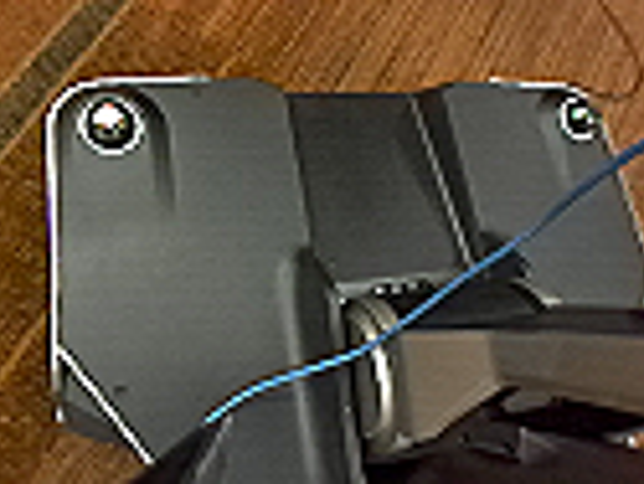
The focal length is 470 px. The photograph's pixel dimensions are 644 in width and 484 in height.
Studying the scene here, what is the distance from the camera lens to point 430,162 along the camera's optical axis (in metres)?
0.561

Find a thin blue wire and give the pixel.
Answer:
(445, 290)

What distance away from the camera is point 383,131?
555 millimetres

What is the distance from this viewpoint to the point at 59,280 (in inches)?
14.71

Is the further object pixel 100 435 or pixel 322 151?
pixel 322 151

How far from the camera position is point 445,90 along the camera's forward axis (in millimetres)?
551

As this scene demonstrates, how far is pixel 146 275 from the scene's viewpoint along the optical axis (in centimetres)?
39.4

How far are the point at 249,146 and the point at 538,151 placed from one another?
13.82 inches

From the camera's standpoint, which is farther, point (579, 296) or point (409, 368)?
point (579, 296)

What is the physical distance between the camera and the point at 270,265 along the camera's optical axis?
1.388ft

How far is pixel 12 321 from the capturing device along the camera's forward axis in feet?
2.002

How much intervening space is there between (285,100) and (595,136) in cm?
39.8

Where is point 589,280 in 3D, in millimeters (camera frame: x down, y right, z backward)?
(45, 308, -554)

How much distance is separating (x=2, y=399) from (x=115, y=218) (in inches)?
15.25

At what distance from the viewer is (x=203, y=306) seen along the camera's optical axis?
399 mm

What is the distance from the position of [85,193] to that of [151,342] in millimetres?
142

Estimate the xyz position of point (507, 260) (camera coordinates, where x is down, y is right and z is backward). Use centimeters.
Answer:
(1.9, 19.6, -50.7)

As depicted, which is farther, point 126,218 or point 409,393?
point 126,218
